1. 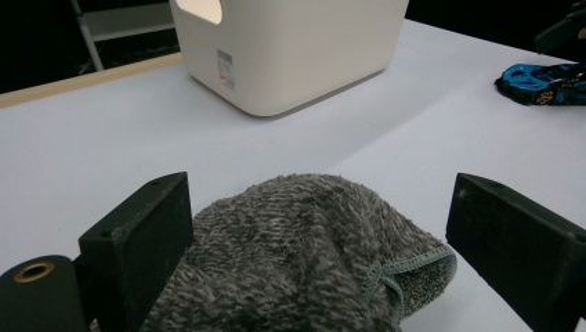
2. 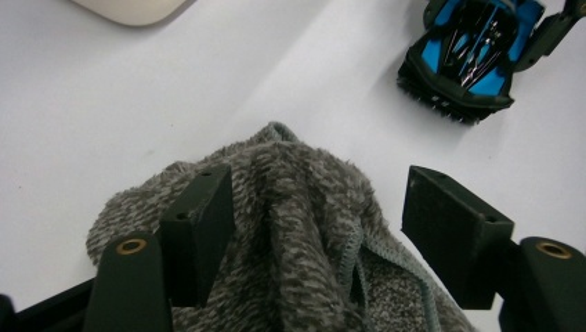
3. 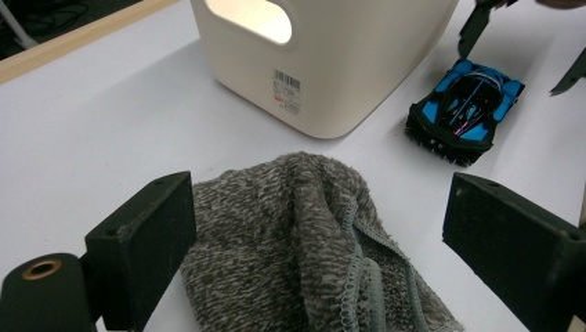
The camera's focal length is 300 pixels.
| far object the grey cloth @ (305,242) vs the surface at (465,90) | the surface at (465,90) |
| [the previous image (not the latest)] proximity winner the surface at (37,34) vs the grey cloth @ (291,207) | the grey cloth @ (291,207) |
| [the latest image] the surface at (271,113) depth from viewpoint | 27.8 cm |
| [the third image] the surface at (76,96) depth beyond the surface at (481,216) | 22.0 cm |
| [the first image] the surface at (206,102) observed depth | 33.6 cm |
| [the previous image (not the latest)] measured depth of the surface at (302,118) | 20.1 cm |
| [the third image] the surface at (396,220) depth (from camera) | 22.2 cm |
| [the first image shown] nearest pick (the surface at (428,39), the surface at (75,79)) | the surface at (75,79) |
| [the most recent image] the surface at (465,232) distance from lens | 9.1 cm |
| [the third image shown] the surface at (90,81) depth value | 31.8 cm |
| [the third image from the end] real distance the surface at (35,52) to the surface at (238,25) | 135.4 cm |
